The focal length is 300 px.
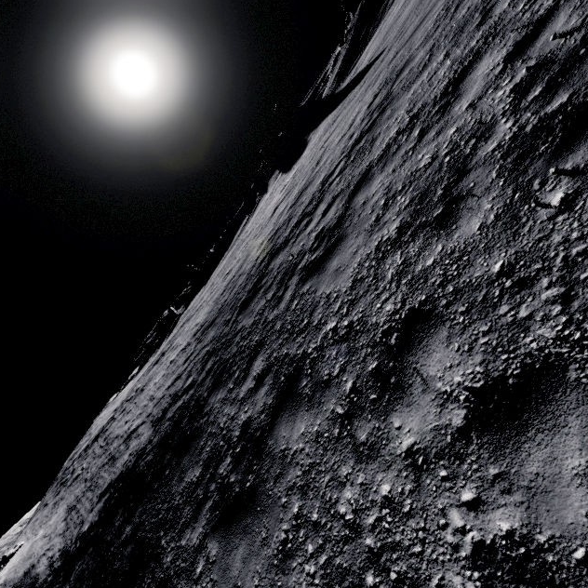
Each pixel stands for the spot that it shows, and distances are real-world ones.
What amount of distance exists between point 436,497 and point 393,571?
0.57 m

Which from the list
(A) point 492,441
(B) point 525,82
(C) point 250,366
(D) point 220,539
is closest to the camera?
(A) point 492,441

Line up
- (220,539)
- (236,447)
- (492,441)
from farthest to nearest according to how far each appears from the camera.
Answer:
(236,447)
(220,539)
(492,441)

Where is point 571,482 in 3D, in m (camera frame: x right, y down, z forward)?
(1.32, 0.90, 1.43)

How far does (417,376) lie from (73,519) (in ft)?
63.5

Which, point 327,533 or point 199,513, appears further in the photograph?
point 199,513

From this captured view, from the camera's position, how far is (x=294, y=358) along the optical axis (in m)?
4.62

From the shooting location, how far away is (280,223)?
1122cm

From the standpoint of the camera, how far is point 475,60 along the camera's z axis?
4.29m

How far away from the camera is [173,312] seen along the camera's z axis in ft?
177

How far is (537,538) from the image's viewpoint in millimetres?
1438

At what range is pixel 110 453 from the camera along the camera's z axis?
1605 centimetres

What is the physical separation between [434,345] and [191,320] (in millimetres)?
20931

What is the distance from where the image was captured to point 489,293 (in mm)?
2254

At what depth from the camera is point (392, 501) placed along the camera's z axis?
2164 mm

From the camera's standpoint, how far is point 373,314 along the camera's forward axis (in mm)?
3392

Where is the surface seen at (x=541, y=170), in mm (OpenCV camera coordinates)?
(1972, -981, 2380)

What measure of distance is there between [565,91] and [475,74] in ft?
6.40

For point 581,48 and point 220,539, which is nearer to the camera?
point 581,48

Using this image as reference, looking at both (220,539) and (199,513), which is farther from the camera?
(199,513)

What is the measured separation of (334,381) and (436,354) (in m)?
1.35

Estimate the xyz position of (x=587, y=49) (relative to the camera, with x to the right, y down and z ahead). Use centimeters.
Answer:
(254, -211, 259)

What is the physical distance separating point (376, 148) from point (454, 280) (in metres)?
4.61
